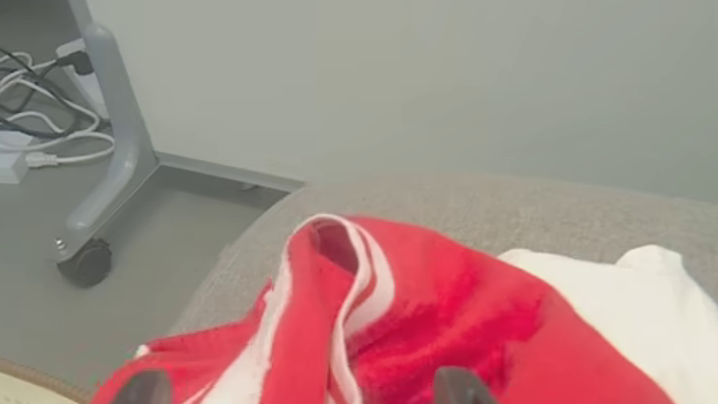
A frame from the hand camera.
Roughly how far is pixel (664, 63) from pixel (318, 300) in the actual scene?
Close to 50.3 cm.
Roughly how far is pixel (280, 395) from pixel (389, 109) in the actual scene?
Close to 58.5 cm.
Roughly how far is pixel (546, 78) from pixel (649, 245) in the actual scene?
Close to 36.1 cm.
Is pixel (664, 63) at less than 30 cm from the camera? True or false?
False.
